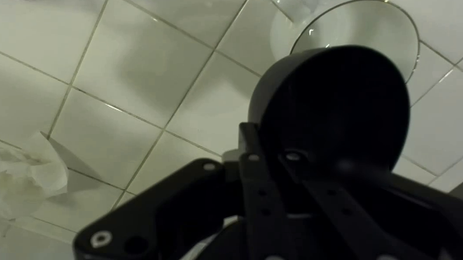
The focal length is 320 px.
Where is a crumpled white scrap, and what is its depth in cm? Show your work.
Location: (20, 181)
Opposite edges: (3, 148), (40, 206)
Apparent size = sqrt((40 - 3)^2 + (206 - 148)^2) = 69 px
True size: about 8.2 cm
Depth = focal length * true size / apparent size = 320 * 8.2 / 69 = 38.0 cm
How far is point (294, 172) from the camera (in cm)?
11.7
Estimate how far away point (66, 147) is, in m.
0.380
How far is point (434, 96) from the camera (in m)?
0.355
